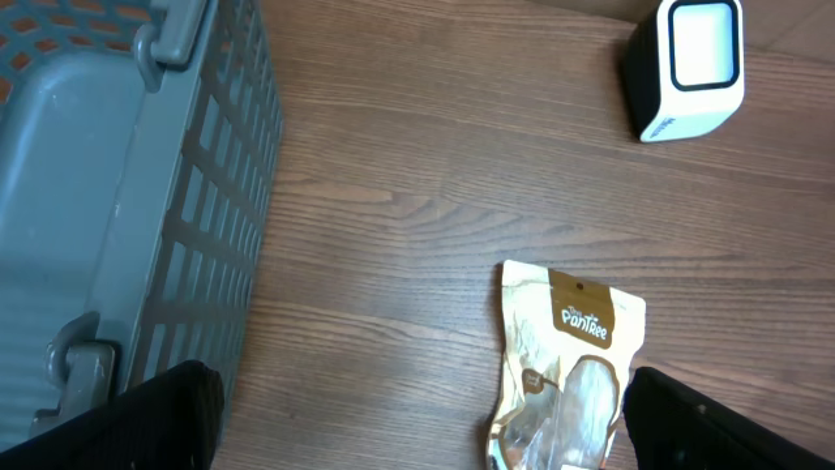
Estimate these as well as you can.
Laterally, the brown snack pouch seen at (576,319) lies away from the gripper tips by 13.8 centimetres right.
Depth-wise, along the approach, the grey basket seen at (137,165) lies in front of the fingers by 7.9 centimetres.
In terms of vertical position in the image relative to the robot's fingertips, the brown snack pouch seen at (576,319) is further up.
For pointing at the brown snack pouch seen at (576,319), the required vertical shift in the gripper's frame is down.
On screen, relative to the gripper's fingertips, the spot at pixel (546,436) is lower.
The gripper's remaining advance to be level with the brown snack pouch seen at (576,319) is 23.2 centimetres.
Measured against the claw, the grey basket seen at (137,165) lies left.
